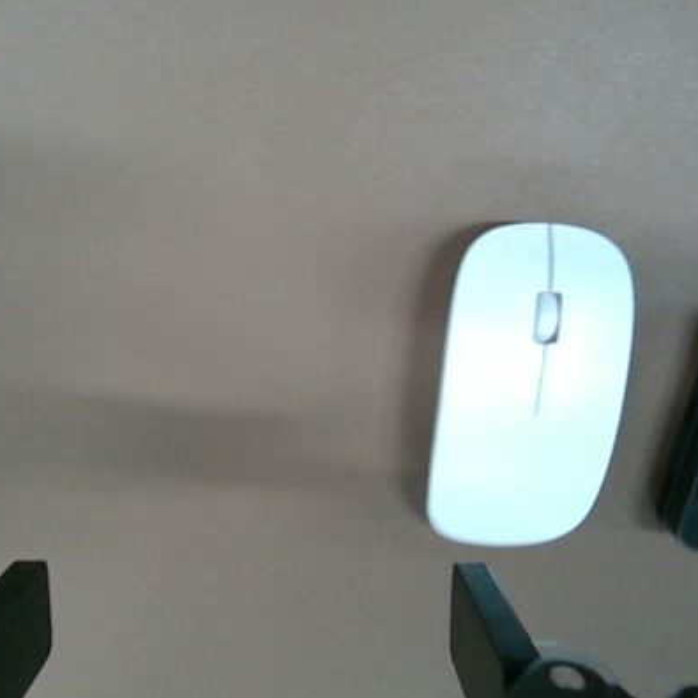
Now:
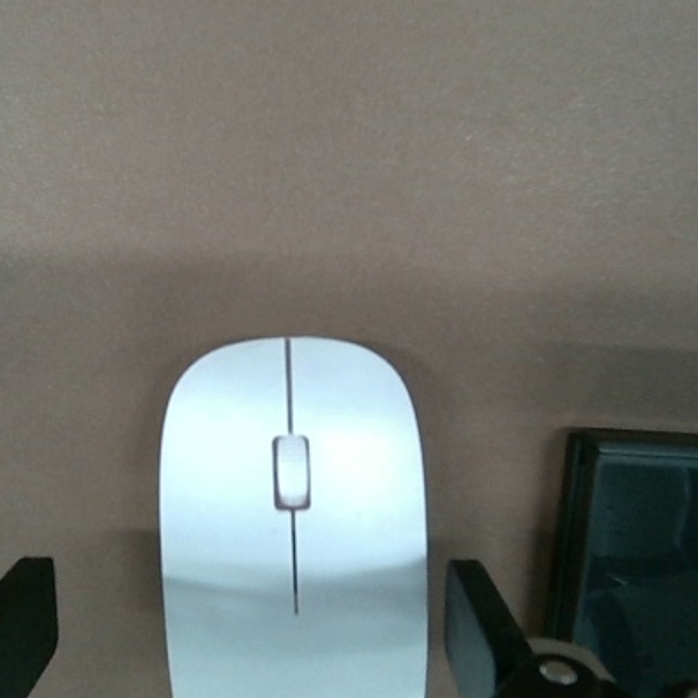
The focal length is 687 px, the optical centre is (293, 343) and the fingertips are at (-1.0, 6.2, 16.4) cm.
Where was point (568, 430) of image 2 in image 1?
out of view
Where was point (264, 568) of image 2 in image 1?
[519, 380]
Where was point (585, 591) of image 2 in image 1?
out of view
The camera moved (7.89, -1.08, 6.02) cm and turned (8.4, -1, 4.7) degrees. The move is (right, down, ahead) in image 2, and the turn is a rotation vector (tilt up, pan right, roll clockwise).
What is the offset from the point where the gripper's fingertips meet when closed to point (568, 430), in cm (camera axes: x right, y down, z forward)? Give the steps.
In image 1: out of view, so can't triangulate
Depth ≈ 16.1 cm
Right of the camera = (x - centre x) × depth / focal length = (568 - 293) × 16.1 / 687 = 6.4 cm
Down from the camera = (y - centre y) × depth / focal length = (430 - 343) × 16.1 / 687 = 2.0 cm
From the fingertips = (right, down, depth) - fingertips = (6.4, 2.0, 16.1) - (-1.0, 6.2, 16.4) = (7.4, -4.2, -0.3) cm
Between the fingers? no
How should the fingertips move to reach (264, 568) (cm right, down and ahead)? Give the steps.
In image 1: (519, 380)
Lens distortion: small
Without the rotation = (519, 380) rotated by (-8.4, 1, -4.7) degrees = (543, 463)
Disparity in x = 543 - 264 = 279 px
Pixels from centre = 543 - 293 = 250 px
Depth = (focal length × move right - pixels from centre × move ahead) / disparity = (687 × 7.89 - 250 × 6.02) / 279 = (5420.43 - 1505) / 279 = 3915.43 / 279 = 14.0 cm
Right of the camera = (x - centre x) × depth / focal length = (264 - 293) × 14.0 / 687 = -0.6 cm
Down from the camera = (y - centre y) × depth / focal length = (568 - 343) × 14.0 / 687 = 4.6 cm
From the fingertips = (right, down, depth) - fingertips = (-0.6, 4.6, 14.0) - (-1.0, 6.2, 16.4) = (0.4, -1.6, -2.4) cm
Between the fingers? maybe
